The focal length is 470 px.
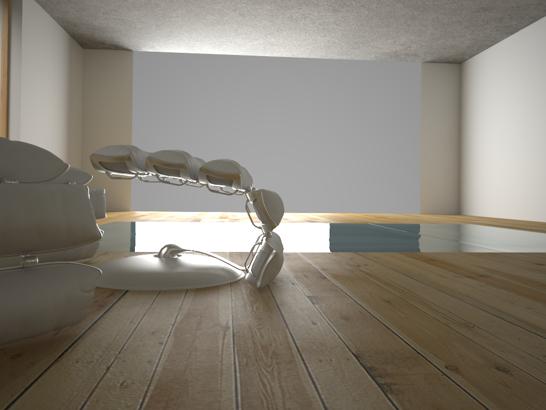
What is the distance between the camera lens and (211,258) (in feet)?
5.56

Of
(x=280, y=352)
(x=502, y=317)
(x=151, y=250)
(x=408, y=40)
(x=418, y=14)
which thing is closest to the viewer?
(x=280, y=352)

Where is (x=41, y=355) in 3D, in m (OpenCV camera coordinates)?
(-0.40, 0.29, 0.82)

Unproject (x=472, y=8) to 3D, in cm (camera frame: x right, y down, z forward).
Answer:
(230, -209, 544)

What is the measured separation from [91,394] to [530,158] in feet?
20.6

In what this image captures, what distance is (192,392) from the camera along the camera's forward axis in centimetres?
68

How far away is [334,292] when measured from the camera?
138 cm

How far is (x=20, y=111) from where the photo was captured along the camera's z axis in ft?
16.5

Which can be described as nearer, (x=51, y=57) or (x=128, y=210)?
(x=51, y=57)

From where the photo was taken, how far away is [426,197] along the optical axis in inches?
300

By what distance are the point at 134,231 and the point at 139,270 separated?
6.92ft

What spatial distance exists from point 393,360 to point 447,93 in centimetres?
757

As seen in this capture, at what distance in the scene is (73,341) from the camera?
90 centimetres

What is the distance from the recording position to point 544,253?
8.01 feet

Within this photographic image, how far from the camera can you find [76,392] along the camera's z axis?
0.67 m

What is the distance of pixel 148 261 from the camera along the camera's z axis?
1.55 metres

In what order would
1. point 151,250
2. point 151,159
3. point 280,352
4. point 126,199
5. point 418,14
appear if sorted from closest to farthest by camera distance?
point 280,352
point 151,159
point 151,250
point 418,14
point 126,199

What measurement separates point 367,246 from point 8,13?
4.62 m

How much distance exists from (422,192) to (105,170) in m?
6.84

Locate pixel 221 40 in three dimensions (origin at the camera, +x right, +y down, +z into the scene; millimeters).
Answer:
(-736, -2121, 6692)

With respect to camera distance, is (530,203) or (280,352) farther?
(530,203)

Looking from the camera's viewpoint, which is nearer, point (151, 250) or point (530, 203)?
point (151, 250)

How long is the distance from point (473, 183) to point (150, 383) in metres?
7.30
